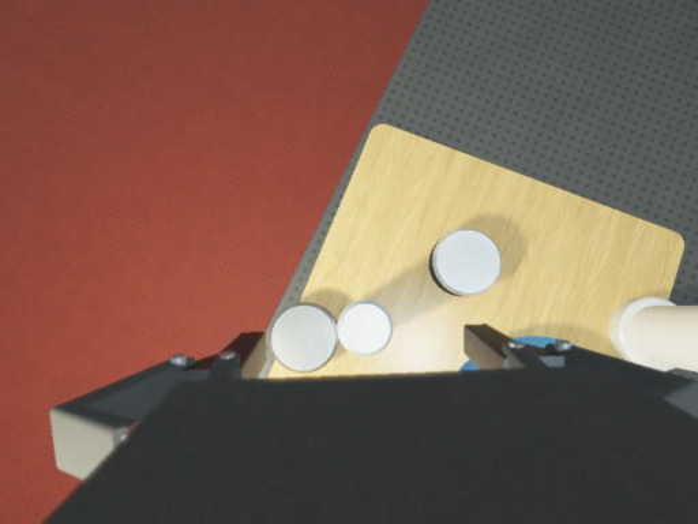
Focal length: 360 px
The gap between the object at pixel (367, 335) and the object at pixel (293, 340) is 0.005 m.
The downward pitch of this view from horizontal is 83 deg.
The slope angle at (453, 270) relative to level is 0 deg.
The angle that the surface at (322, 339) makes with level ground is 0 deg.
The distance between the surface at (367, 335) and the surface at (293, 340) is 0.132 m.
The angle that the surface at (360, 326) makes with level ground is 0 deg.
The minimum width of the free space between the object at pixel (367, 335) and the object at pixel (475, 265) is 0.080 m.
